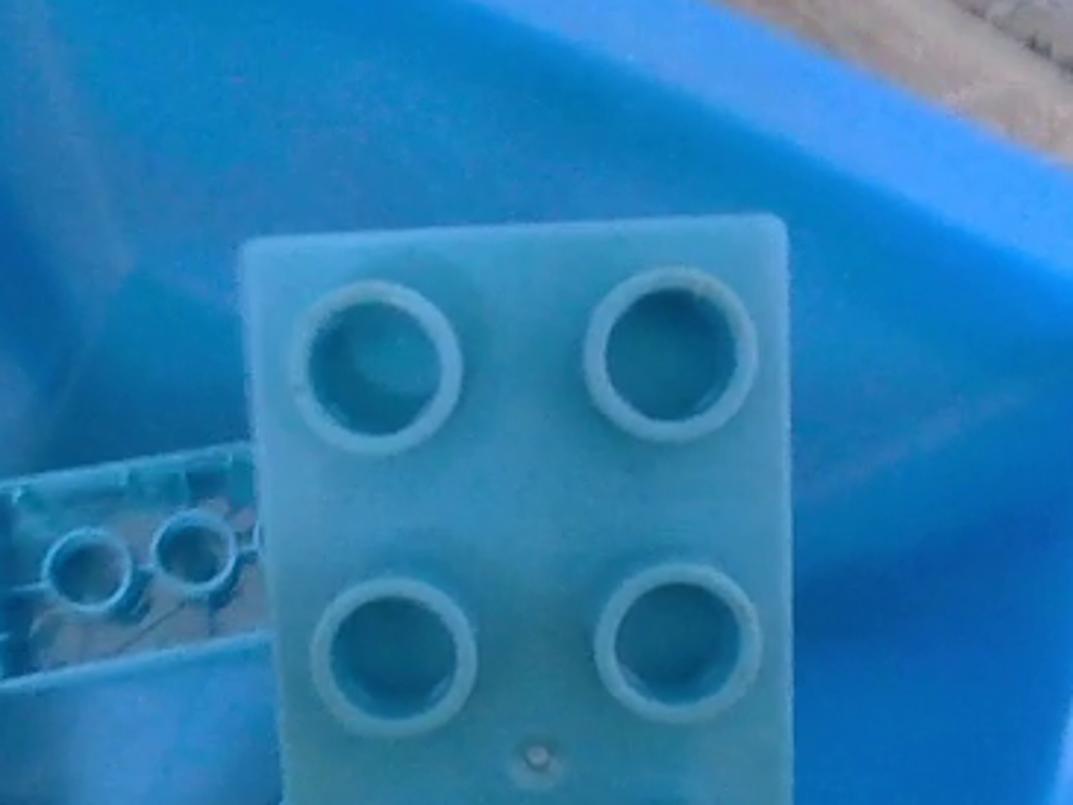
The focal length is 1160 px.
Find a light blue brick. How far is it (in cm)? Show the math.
Pixel: (527, 733)
Opposite edges: (282, 740), (790, 715)
Span in pixels = √((790 − 282)² + (740 − 715)²) = 509 px
True span ≈ 3.2 cm
Distance = focal length × true span / span in pixels = 1160 × 3.2 / 509 = 7.3 cm
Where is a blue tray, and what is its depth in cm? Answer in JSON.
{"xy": [986, 439], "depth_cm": 14.3}
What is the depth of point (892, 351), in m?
0.136
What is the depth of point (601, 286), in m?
0.069
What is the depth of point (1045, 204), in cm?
11.6
